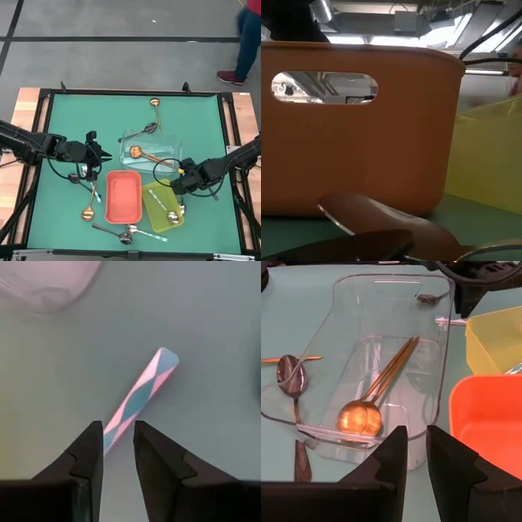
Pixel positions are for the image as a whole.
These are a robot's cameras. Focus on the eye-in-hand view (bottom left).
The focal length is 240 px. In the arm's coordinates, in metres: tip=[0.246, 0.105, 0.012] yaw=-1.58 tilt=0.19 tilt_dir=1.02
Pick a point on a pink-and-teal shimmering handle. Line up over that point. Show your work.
Pink-and-teal shimmering handle: pixel (146, 388)
Where the gripper would land: (123, 416)
Gap right in the image: about 0.011 m
Gap up in the image: about 0.016 m
Image right, in the arm's axes = (cos(yaw), sin(yaw)) = (cos(-1.58), sin(-1.58)) = (-0.009, -1.000)
Image up, in the arm's axes = (-sin(yaw), cos(yaw)) = (1.000, -0.009)
Move = gap right * image right + gap up * image up = 0.011 * (-0.009, -1.000) + 0.016 * (1.000, -0.009) = (0.016, -0.011) m
New position = tip + move = (0.246, 0.105) + (0.016, -0.011) = (0.262, 0.094) m
Length of the move = sqrt(0.016^2 + (-0.011)^2) = 0.019 m
Already lined up (within 0.02 m)? 0.019 < 0.02, so yes
